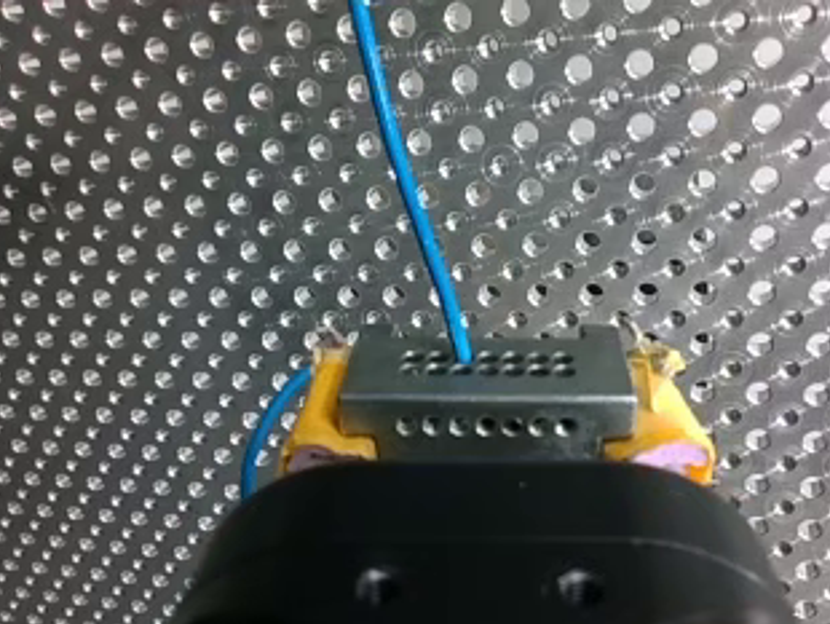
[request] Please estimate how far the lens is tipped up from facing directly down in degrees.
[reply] 30
